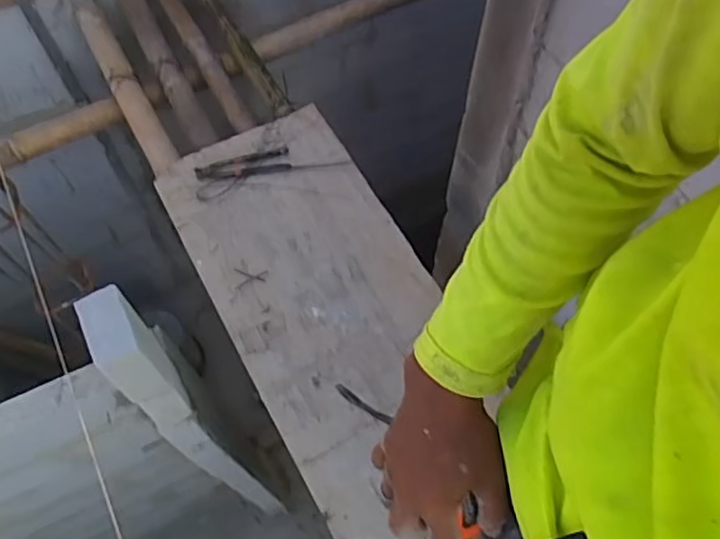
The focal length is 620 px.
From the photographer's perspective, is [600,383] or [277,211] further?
[277,211]

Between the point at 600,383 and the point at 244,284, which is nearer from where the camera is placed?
the point at 600,383

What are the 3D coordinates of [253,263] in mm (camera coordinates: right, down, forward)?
(-240, -13, 1401)

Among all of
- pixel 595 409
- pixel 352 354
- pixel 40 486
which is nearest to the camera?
pixel 595 409

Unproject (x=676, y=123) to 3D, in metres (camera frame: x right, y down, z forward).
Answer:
(0.142, -0.065, 0.278)

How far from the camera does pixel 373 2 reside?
184.2 cm

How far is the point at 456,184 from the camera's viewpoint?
4.886 feet

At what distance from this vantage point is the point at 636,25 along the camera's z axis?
28.3 centimetres

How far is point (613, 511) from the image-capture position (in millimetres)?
292

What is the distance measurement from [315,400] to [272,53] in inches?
42.93

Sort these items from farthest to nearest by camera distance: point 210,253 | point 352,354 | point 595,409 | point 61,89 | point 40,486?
point 61,89 > point 40,486 > point 210,253 > point 352,354 > point 595,409

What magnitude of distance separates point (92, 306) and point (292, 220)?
1.689 feet

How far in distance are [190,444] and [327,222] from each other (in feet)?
2.260

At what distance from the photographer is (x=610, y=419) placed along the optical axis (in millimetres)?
296

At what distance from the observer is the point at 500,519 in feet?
1.448

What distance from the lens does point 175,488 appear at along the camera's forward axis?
254.7 centimetres

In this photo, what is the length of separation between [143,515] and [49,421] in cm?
132.5

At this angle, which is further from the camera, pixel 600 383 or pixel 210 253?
pixel 210 253

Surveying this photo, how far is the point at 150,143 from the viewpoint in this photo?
1526 mm

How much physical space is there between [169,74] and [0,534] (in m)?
1.558

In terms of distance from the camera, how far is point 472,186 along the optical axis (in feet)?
4.714

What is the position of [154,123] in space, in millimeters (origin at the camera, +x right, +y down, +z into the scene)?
(-535, -382, 1615)

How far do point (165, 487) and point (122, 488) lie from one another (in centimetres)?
27.1
